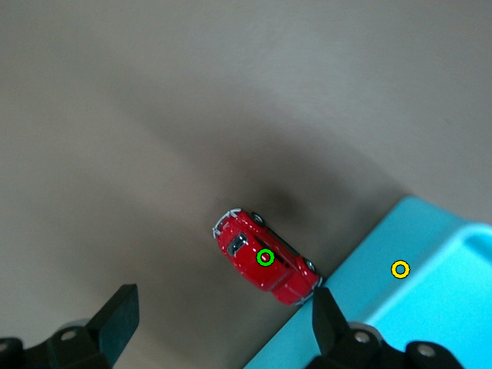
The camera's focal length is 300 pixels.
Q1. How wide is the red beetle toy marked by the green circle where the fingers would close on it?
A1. Around 4.9 centimetres.

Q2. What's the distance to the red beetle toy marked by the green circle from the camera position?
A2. Around 25.9 centimetres.

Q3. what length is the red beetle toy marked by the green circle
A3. Around 11.0 centimetres.

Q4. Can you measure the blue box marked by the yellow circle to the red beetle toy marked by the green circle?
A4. Around 10.6 centimetres.

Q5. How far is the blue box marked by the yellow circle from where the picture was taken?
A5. Around 20.0 centimetres.

